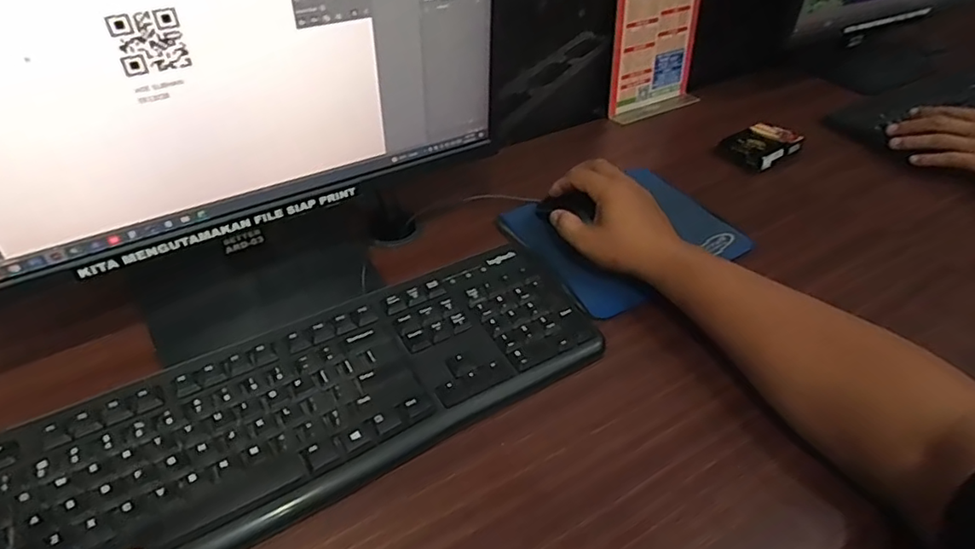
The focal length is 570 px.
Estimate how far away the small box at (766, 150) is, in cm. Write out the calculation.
Edges: (717, 146), (804, 138)
True size ≈ 11.0 cm
Size in pixels = √((804 − 717)² + (146 − 138)²) = 87 px
Depth = focal length × true size ÷ size in pixels = 570 × 11.0 ÷ 87 = 72.1 cm
